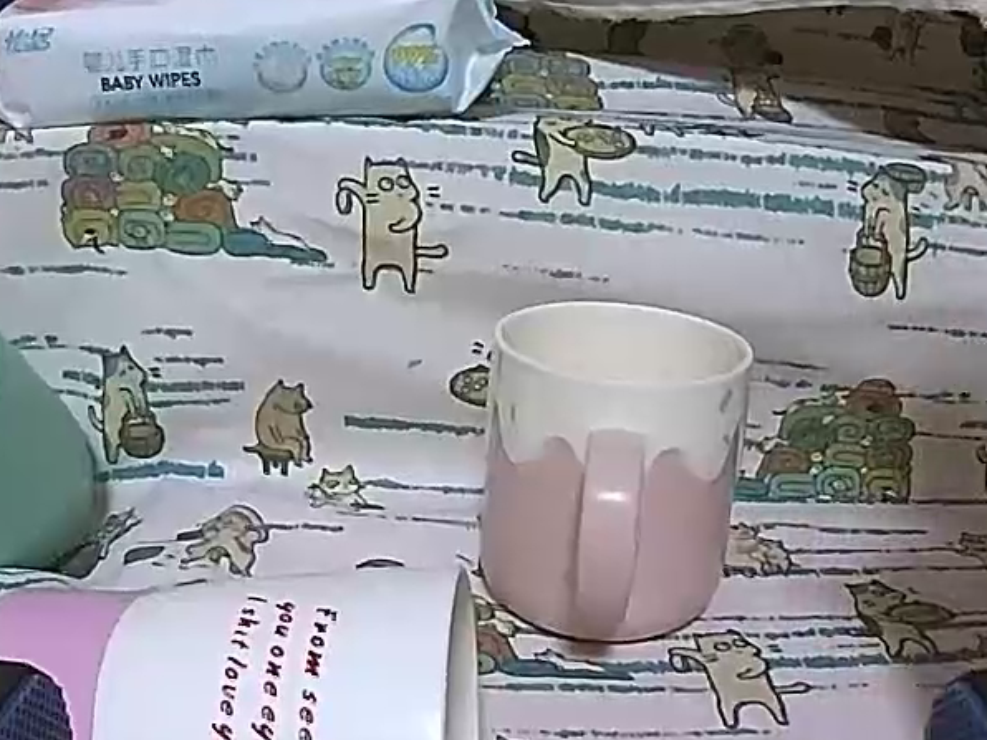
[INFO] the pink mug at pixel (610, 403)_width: 3.0 in
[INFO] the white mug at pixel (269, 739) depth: 6.9 in
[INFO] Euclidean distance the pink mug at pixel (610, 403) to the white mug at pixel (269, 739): 5.8 in
